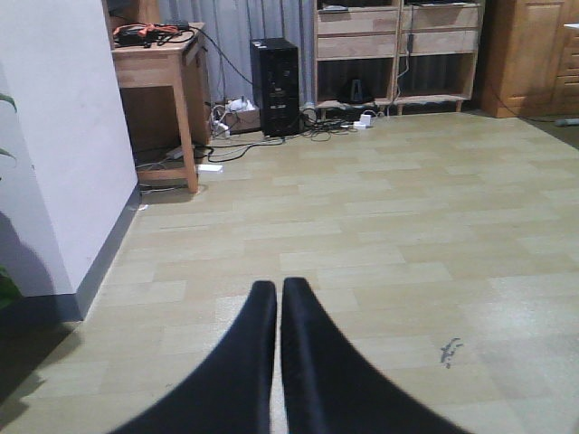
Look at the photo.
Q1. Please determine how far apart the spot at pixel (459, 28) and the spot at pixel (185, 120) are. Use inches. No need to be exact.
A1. That's roughly 83 inches.

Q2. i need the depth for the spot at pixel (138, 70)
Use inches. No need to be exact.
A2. The depth is 80 inches.

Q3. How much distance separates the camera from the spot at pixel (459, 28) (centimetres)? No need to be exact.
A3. It's roughly 313 centimetres from the lens.

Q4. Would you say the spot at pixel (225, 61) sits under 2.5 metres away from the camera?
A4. No

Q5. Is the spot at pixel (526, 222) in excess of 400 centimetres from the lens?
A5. No

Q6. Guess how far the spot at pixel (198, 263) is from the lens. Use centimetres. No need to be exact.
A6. It's roughly 175 centimetres from the lens.

